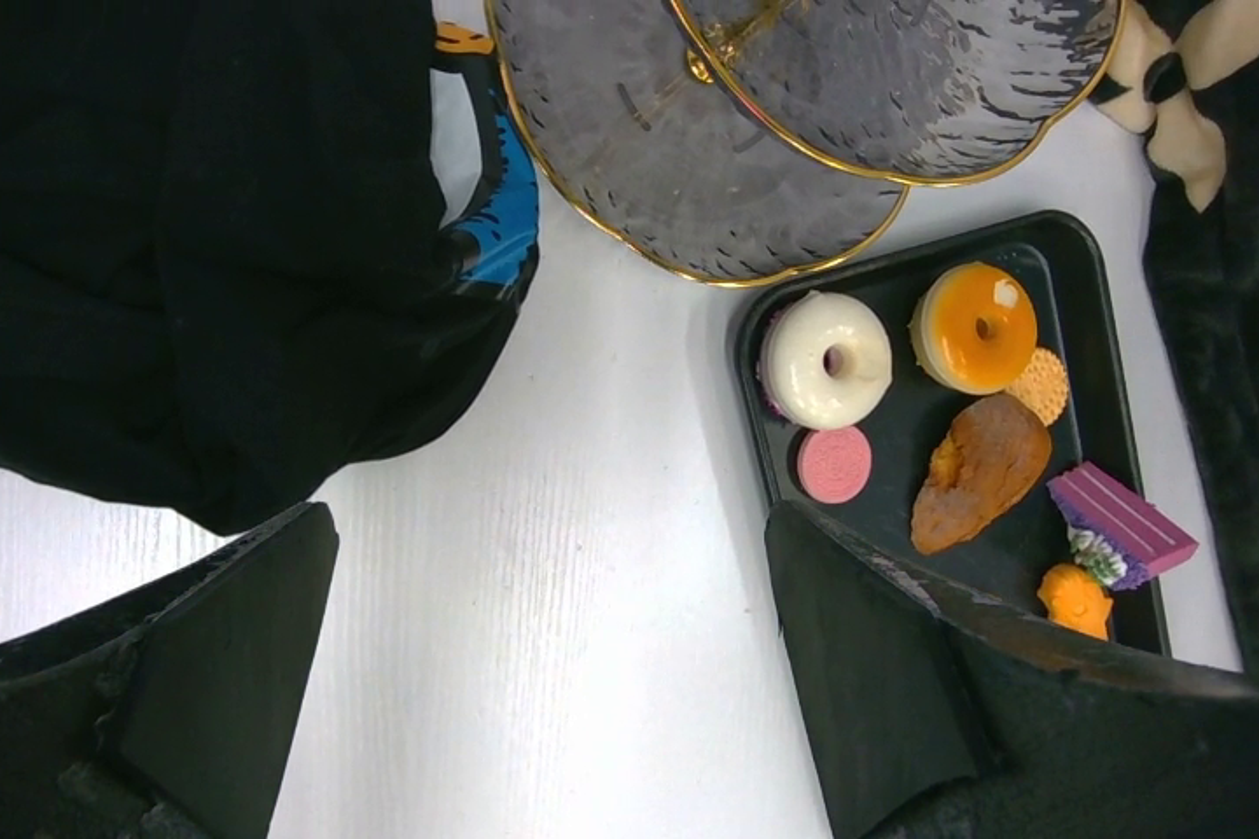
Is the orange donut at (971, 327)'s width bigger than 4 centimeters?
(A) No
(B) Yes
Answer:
B
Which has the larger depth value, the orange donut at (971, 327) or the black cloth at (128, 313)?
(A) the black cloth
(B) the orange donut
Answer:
B
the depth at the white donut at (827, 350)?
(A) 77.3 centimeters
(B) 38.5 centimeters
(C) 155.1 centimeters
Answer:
B
